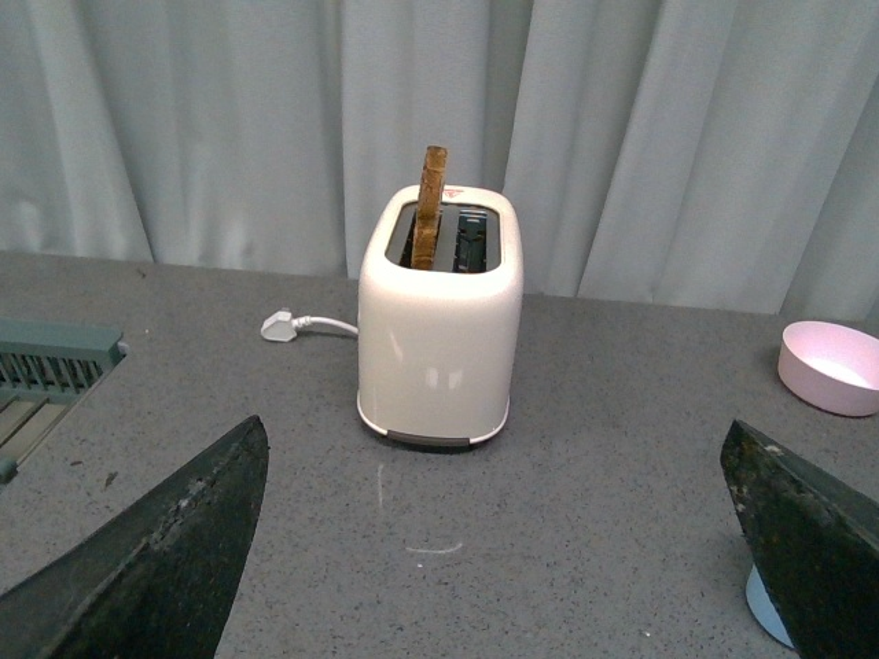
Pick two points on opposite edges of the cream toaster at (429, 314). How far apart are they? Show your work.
True size ≈ 12.2 cm
Edge pixels: (358, 314), (518, 316)
Size in pixels = sqrt((518 - 358)^2 + (316 - 314)^2) = 160 px
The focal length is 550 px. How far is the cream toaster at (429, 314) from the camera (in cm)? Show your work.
Depth = focal length * true size / size in pixels = 550 * 12.2 / 160 = 41.9 cm
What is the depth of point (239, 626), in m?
0.34
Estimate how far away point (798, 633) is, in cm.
8.2
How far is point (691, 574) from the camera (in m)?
0.39
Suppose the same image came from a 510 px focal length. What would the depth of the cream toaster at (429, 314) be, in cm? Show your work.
Depth = focal length * true size / size in pixels = 510 * 12.2 / 160 = 38.9 cm
